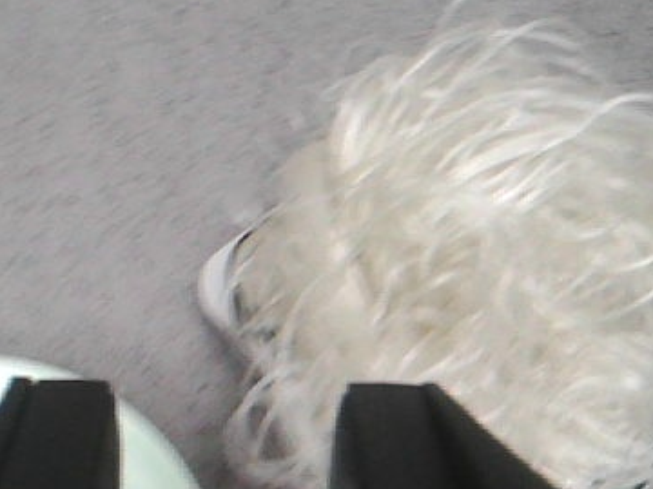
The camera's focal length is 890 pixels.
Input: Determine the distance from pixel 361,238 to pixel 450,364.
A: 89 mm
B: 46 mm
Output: B
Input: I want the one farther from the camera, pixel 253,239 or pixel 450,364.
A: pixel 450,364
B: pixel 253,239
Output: B
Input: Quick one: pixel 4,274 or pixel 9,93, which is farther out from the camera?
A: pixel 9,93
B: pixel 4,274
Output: A
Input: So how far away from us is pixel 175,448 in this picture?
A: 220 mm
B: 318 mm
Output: B
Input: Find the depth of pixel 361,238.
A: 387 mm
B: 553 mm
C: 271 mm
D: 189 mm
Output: C
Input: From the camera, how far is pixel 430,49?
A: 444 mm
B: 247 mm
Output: A
